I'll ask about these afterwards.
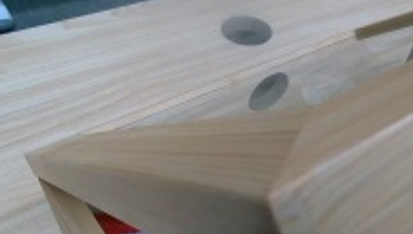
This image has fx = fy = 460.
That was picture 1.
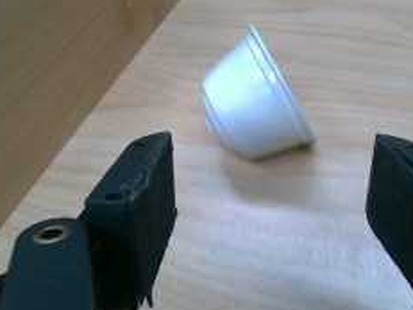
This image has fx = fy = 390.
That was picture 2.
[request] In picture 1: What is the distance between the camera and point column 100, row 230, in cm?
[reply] 22.1 centimeters.
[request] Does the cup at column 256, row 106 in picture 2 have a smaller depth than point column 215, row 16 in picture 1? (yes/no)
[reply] Yes.
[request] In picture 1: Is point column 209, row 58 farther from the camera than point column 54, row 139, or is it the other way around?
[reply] Point column 209, row 58.
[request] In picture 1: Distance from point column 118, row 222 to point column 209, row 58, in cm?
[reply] 22.1 centimeters.
